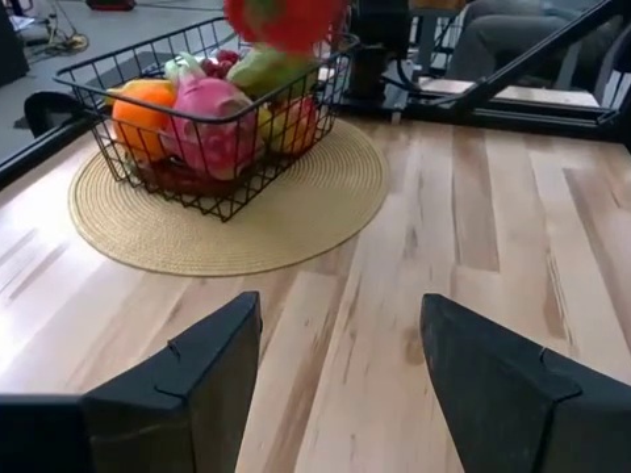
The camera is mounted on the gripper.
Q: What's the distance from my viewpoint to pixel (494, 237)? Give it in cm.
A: 42.3 centimeters
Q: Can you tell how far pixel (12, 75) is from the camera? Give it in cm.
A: 298.9 centimeters
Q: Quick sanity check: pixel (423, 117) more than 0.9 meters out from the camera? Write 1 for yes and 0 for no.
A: 0
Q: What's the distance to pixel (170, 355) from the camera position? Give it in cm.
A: 7.0 centimeters
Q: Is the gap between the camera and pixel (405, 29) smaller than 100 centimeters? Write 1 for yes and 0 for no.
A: 1
